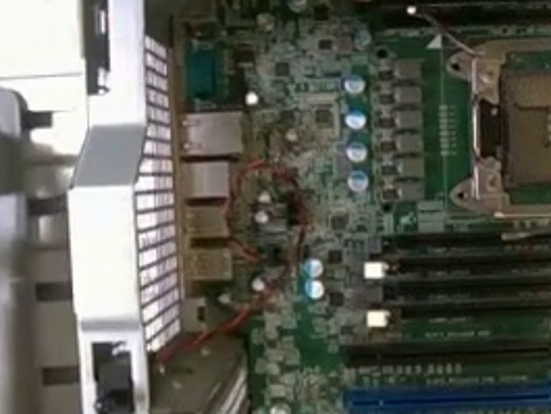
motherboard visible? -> Yes
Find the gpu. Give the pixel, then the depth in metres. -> No gpu visible
